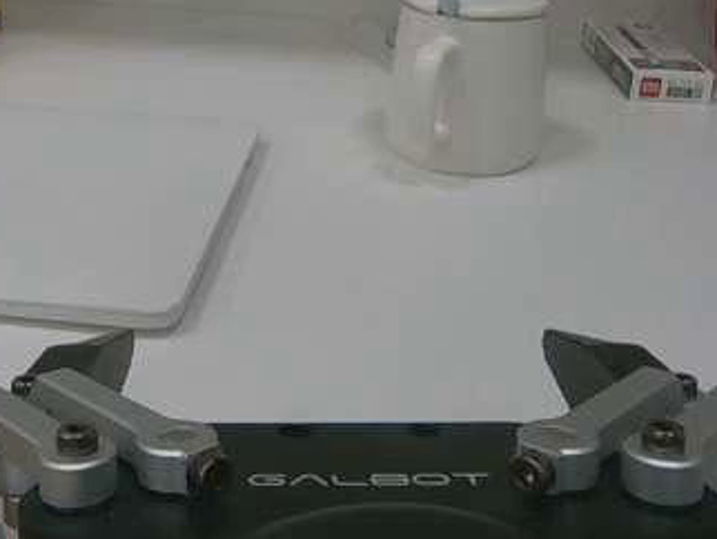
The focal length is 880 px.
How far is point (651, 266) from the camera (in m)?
0.406
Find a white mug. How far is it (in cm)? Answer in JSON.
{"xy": [466, 79], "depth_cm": 47.3}
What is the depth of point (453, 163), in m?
0.491
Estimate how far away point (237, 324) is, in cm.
35.5
